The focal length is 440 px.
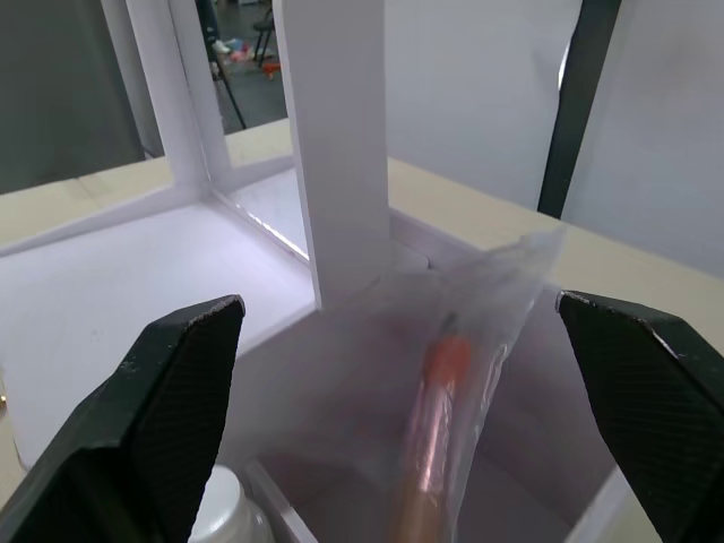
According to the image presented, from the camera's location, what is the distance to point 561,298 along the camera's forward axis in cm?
10.4

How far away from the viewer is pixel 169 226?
0.24 metres

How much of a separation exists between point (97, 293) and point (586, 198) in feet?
2.13

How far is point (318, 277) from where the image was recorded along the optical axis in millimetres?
153

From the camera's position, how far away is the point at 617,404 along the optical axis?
80 millimetres

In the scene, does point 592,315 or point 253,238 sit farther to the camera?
point 253,238

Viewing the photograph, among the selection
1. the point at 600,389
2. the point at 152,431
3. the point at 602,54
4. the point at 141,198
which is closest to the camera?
the point at 152,431

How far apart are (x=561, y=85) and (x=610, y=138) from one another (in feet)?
0.32

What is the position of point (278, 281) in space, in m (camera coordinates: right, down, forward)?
(-0.035, 0.005, 0.195)

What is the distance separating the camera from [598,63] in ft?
1.79

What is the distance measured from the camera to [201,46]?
0.24m

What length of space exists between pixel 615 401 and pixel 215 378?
73mm

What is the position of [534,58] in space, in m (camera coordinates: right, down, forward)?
(0.253, -0.307, 0.640)

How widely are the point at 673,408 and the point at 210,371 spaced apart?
74mm

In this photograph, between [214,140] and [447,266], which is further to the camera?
[214,140]

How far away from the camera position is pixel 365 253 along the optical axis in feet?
0.54

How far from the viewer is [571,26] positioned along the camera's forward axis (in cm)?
58.0

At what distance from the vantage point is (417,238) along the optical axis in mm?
192

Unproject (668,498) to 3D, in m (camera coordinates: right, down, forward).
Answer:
(0.047, 0.035, 0.067)

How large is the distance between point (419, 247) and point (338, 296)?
49 mm

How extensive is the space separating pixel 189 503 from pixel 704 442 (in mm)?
76

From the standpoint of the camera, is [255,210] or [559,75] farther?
[559,75]

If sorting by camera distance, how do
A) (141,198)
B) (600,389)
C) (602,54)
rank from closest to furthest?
1. (600,389)
2. (141,198)
3. (602,54)
